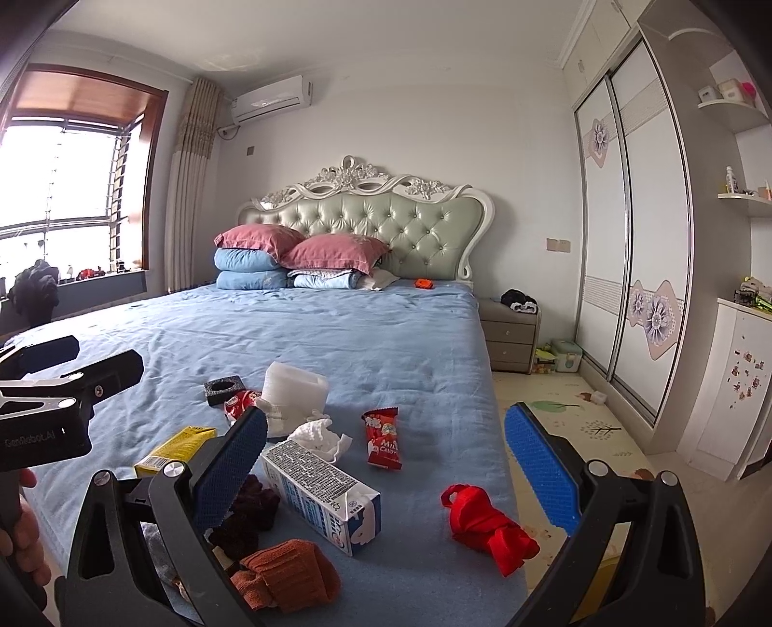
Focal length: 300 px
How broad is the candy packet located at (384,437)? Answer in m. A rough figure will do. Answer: 0.04 m
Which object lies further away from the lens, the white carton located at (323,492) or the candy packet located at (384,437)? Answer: the candy packet
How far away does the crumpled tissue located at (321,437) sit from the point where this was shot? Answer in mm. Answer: 283 mm
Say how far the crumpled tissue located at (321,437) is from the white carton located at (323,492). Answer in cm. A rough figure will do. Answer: 10 cm
